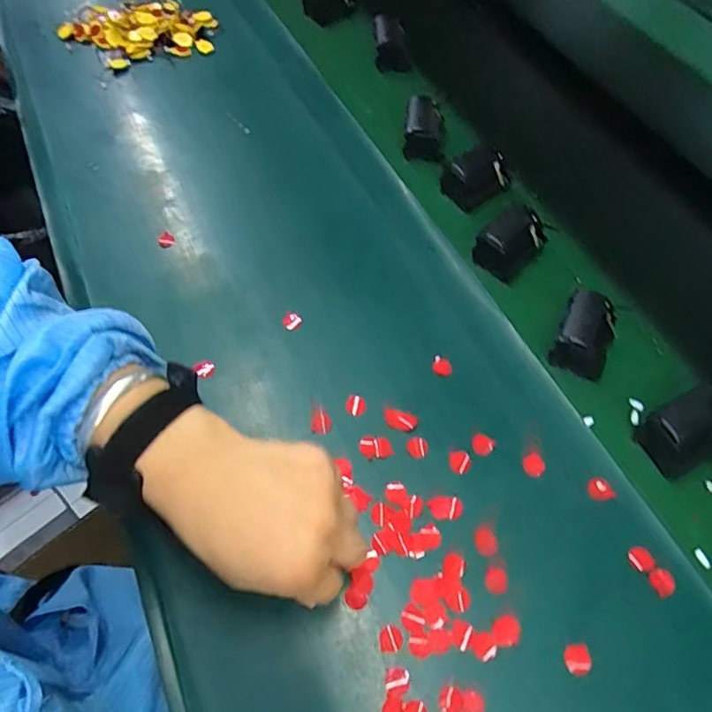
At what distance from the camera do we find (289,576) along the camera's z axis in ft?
0.881

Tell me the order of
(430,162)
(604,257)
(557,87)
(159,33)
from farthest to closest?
(604,257) → (557,87) → (159,33) → (430,162)

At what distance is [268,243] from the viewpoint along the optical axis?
0.523m

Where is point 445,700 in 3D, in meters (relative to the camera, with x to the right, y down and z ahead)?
(0.057, 0.218, 0.332)

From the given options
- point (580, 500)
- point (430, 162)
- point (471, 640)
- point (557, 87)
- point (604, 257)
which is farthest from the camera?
point (604, 257)

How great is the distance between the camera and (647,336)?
495 mm

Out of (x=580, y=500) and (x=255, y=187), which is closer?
(x=580, y=500)

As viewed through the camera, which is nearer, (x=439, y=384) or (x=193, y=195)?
(x=439, y=384)

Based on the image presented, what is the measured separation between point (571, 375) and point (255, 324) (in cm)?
28.6

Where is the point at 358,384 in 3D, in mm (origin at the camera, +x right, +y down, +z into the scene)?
(2, 25, 451)

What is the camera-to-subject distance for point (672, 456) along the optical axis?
0.411m

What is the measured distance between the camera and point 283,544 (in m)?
0.269

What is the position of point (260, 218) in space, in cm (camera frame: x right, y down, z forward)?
(-9.8, -14.0, 53.6)

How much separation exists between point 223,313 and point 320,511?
0.849ft

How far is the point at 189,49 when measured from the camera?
70.4 centimetres

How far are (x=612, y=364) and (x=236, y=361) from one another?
33.6 cm

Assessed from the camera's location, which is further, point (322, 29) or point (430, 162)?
point (322, 29)

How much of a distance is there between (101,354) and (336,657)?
24.3 cm

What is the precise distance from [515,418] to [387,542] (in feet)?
0.482

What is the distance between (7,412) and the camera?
0.259 metres

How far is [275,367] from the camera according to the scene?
456 millimetres

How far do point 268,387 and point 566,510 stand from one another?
9.98 inches

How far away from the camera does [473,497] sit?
0.400 metres
